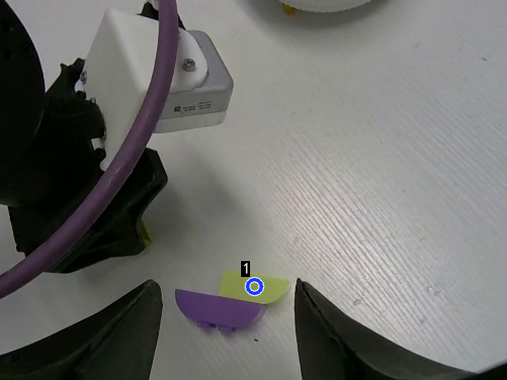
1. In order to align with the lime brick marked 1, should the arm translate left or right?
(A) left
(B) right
(B)
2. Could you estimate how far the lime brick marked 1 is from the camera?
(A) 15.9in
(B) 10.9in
(B)
